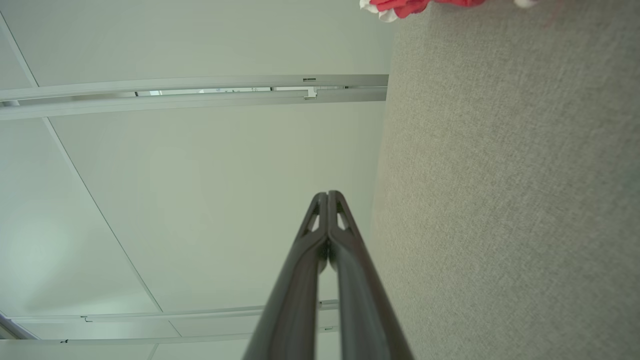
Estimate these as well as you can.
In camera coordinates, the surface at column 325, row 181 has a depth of seventy-nine centimetres.
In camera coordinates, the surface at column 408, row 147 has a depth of thirty centimetres.
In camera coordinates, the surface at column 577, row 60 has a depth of eleven centimetres.
